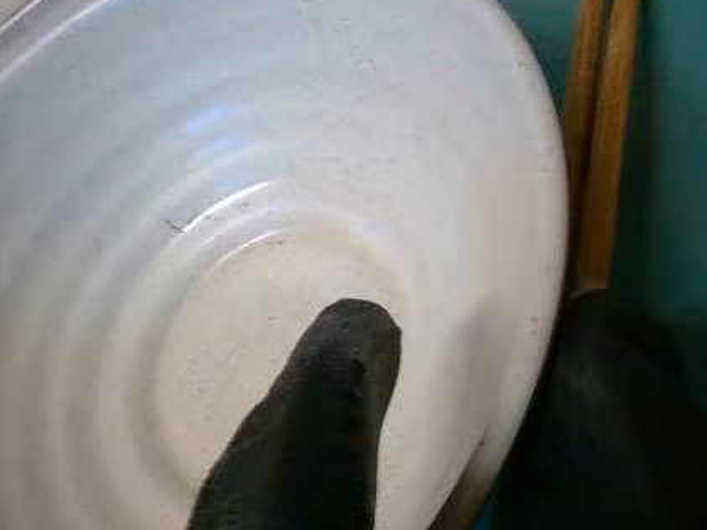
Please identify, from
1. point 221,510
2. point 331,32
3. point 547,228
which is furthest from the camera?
point 331,32

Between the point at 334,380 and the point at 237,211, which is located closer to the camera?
the point at 334,380

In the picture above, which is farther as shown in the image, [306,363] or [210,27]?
[210,27]

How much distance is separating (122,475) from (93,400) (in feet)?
0.071

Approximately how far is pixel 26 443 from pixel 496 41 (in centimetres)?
13.8

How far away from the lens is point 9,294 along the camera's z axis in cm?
17.7

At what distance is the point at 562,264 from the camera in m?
0.087

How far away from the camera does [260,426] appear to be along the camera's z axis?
0.235 ft

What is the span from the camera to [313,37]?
0.513ft

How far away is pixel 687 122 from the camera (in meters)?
0.126

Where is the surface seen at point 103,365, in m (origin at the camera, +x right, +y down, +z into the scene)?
(-0.064, 0.026, 0.177)

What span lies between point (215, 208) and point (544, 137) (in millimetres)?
109

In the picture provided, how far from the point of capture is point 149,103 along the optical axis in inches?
6.89

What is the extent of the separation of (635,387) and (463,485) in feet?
0.078

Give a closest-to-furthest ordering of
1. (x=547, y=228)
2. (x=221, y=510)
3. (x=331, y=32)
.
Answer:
(x=221, y=510) < (x=547, y=228) < (x=331, y=32)

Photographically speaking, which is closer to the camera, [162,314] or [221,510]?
[221,510]

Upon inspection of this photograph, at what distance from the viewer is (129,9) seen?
16.6 centimetres

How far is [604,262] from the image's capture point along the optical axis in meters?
0.117

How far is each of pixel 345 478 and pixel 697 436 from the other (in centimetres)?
3.6

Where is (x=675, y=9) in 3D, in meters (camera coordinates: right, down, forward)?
(0.069, -0.055, 0.138)

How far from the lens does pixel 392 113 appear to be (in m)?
0.148

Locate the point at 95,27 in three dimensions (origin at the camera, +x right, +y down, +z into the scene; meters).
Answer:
(-0.063, -0.058, 0.168)
